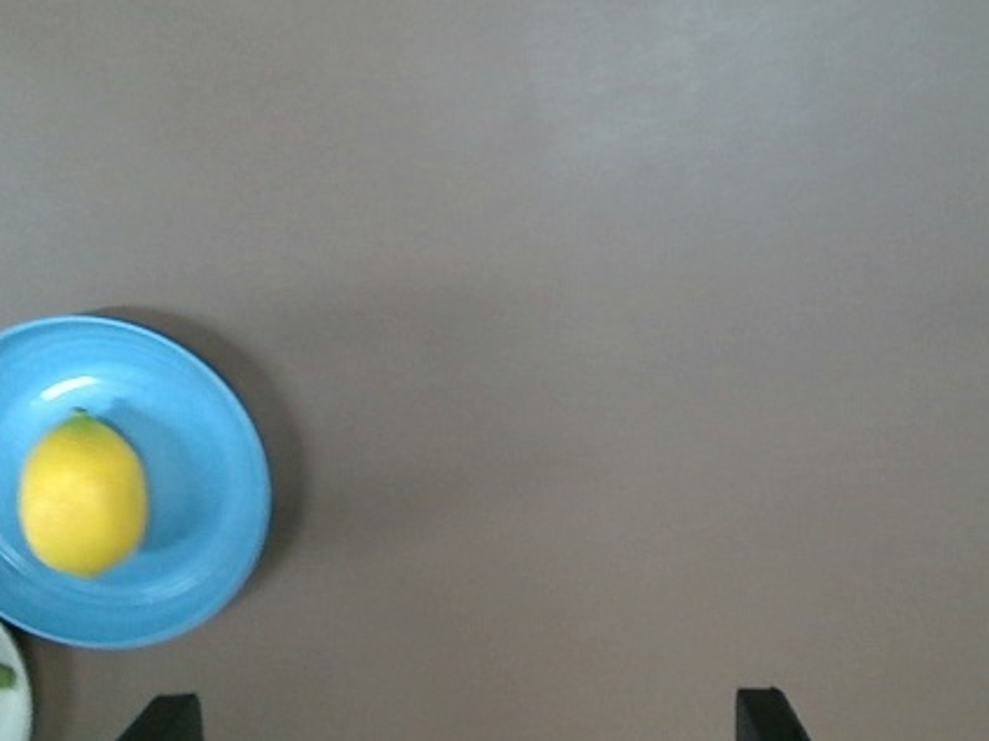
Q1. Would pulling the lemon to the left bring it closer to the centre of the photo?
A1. no

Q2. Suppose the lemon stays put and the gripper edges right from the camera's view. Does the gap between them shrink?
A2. no

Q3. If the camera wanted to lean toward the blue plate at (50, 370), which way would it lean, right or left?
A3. left

